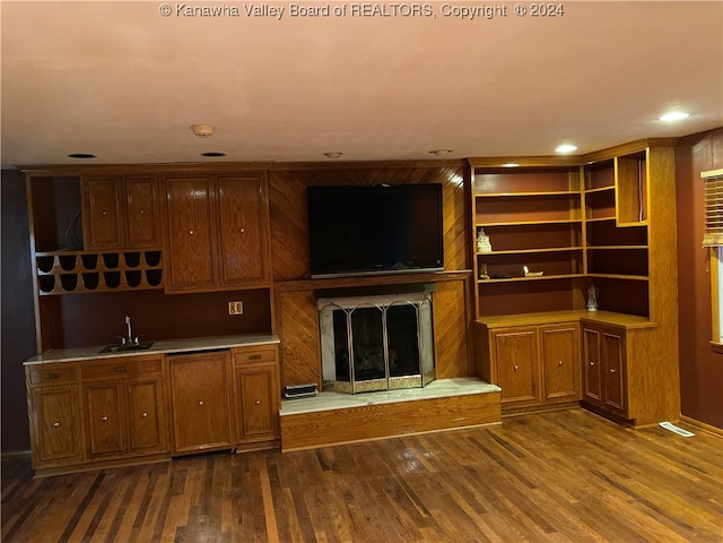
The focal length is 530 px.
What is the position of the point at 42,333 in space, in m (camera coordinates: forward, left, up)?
(4.27, 2.55, -0.49)

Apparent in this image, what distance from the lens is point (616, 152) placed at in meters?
4.65

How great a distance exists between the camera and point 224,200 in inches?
177

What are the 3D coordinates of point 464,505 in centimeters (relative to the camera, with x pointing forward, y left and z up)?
(329, -64, -144)

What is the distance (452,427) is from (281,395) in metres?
1.50

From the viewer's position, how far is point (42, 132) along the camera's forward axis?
3004mm

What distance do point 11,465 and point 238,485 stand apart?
1.99 m

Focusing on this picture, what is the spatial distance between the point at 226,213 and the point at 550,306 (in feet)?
10.7

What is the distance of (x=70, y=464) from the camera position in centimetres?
407

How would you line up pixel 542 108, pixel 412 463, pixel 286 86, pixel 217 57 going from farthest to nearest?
pixel 412 463 → pixel 542 108 → pixel 286 86 → pixel 217 57

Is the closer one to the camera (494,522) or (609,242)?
(494,522)

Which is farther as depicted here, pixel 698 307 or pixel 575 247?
pixel 575 247

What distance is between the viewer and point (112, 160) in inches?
158

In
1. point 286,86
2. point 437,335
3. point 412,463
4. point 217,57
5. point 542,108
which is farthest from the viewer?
point 437,335

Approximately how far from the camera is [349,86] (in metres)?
2.37

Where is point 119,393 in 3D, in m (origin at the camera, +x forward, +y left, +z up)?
(4.13, 1.87, -0.94)

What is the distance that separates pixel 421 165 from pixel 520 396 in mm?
2300

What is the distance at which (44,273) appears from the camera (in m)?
4.23

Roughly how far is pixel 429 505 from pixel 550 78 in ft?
8.26

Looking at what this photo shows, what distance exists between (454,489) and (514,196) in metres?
2.87

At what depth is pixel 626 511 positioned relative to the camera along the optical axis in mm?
3115

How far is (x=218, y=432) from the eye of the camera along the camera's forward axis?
4301mm

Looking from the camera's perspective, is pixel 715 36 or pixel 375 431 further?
pixel 375 431
